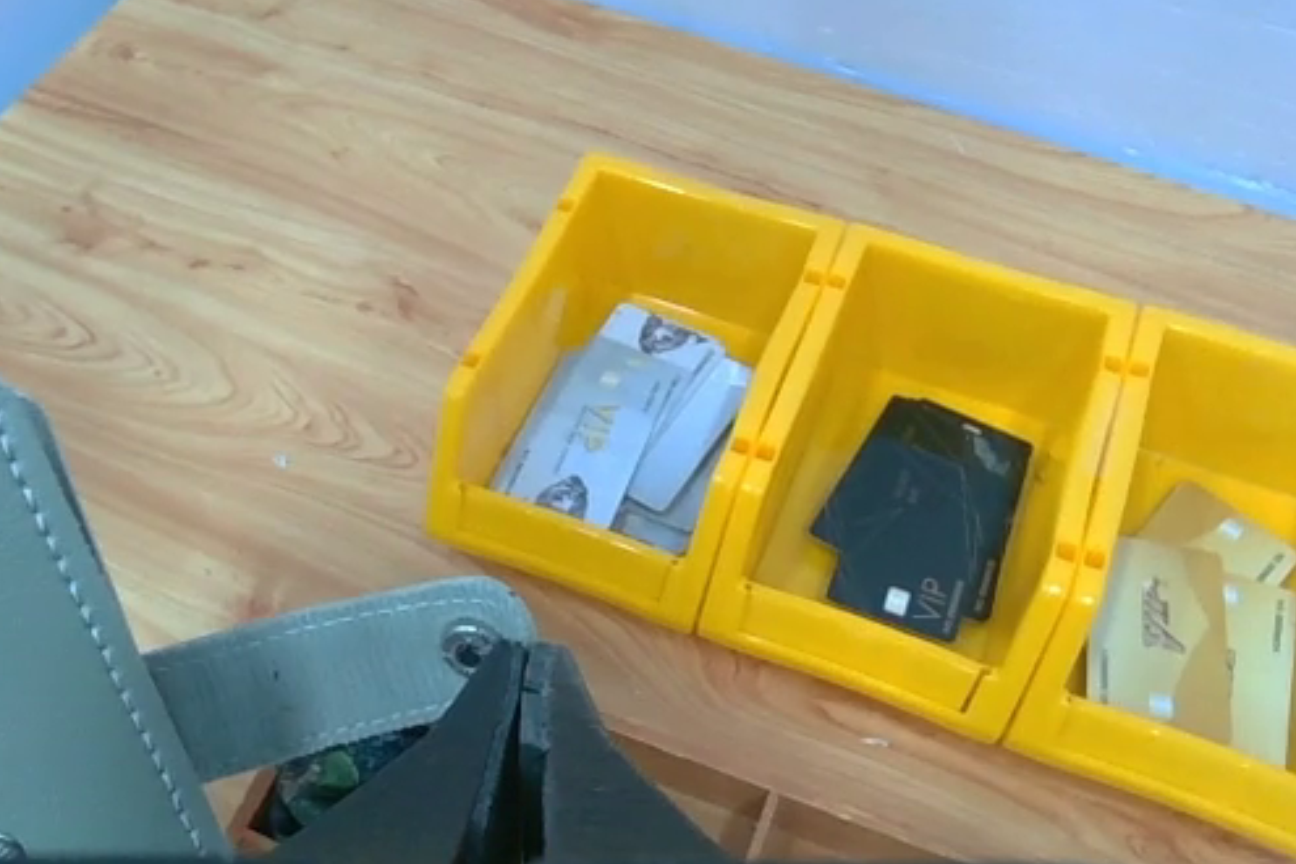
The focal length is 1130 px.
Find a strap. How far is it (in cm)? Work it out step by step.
Pixel: (291, 684)
Edges: (329, 605), (364, 736)
Size in the image = √((364 - 329)² + (736 - 605)²) = 136 px
Actual size ≈ 1.9 cm
Distance = focal length · actual size / size in the image = 1130 · 1.9 / 136 = 15.8 cm
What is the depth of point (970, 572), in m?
0.462
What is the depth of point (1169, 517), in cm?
47.7
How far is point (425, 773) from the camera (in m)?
0.099
